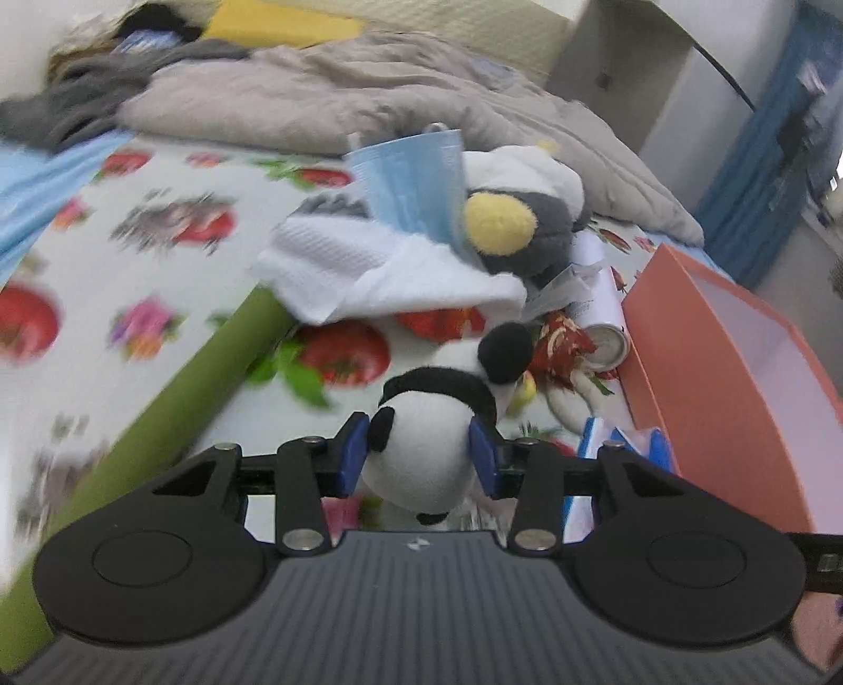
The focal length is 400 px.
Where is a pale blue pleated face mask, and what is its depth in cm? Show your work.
Pixel: (411, 182)
Opposite edges: (363, 196), (465, 189)
Size in pixels = √((465 − 363)² + (196 − 189)²) = 102 px
Physical size ≈ 7.9 cm
Depth = focal length × physical size / size in pixels = 400 × 7.9 / 102 = 31.0 cm
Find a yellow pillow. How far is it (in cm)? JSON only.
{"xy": [247, 22], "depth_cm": 103.9}
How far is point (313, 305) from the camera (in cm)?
24.5
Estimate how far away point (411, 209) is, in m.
0.310
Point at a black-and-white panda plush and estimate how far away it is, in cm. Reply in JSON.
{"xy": [417, 465], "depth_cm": 13.9}
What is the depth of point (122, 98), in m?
0.418
